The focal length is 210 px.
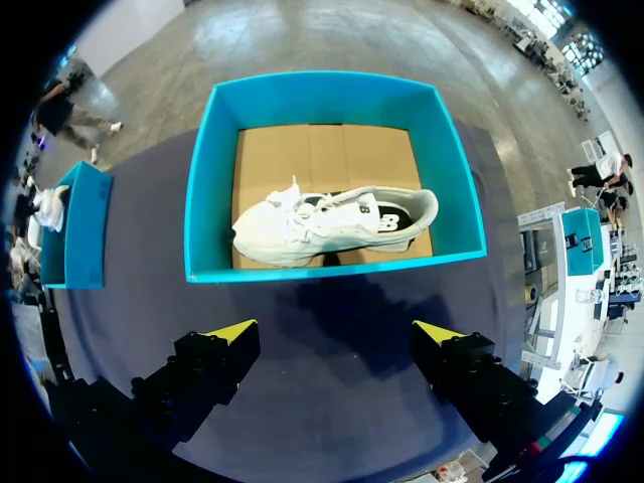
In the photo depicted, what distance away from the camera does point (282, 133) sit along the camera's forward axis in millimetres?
358

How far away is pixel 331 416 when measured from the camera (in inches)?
12.29

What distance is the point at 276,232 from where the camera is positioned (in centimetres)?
26.5

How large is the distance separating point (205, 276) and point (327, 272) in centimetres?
12.9

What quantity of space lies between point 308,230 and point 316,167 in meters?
0.17

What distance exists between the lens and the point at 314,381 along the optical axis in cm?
31.9

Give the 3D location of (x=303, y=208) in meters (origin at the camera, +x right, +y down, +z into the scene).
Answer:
(-0.041, -0.048, 0.258)

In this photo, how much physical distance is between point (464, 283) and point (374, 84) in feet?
1.33

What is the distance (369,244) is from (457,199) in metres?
0.16

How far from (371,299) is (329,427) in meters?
0.28

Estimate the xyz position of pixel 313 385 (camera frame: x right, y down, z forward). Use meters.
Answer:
(-0.040, 0.246, 0.318)

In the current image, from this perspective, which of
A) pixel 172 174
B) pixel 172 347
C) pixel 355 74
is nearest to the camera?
pixel 355 74

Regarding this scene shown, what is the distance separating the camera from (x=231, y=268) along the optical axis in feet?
1.06

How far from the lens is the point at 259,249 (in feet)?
0.89

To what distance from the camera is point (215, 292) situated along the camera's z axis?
31.8 cm

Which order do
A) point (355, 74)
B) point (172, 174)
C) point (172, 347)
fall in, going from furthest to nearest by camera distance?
point (172, 174), point (172, 347), point (355, 74)

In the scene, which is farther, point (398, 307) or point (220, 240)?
point (398, 307)

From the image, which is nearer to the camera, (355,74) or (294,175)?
(355,74)

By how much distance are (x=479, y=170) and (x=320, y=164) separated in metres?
0.39

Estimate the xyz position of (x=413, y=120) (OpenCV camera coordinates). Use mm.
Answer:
(154, -255, 350)

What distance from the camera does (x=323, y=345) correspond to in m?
0.33

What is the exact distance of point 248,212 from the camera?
28.2 centimetres
